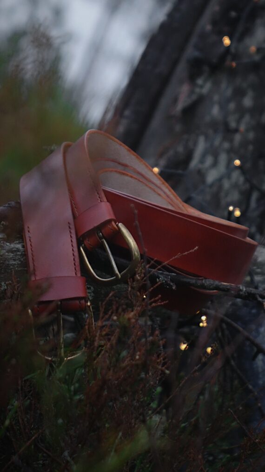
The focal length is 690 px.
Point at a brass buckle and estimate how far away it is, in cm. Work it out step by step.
Position in the image: (111, 260)
Opposite edges: (96, 281), (133, 238)
Size in the image = √((133 − 96)² + (281 − 238)²) = 57 px
Physical size ≈ 4.8 cm
Distance = focal length × physical size / size in the image = 690 × 4.8 / 57 = 58.1 cm
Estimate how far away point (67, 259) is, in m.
0.575
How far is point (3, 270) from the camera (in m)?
0.614
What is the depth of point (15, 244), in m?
0.633
